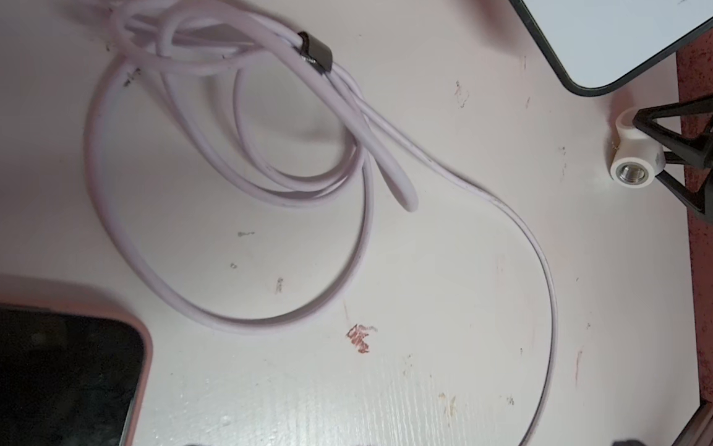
- please estimate depth for the surface at (225, 81)
Answer in cm. Answer in JSON.
- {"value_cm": 17.6}
- The surface at (598, 67) farther than the surface at (297, 212) by, in cm? Answer in JSON.
- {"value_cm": 3.6}
- If I'm looking through this camera, how far away is the surface at (483, 129), in cm? Answer in JSON.
- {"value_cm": 27.3}
- Find the depth of the surface at (283, 414). Answer in cm. Answer in JSON.
- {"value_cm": 18.4}
- Estimate how far the surface at (225, 81) lies from the surface at (297, 212) in the physical scene. Answer in cm. Answer in JSON.
- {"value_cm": 5.8}
- I want the one farther from the camera, the surface at (478, 407) or the surface at (201, 13). Answer in JSON.
- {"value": "surface at (478, 407)"}
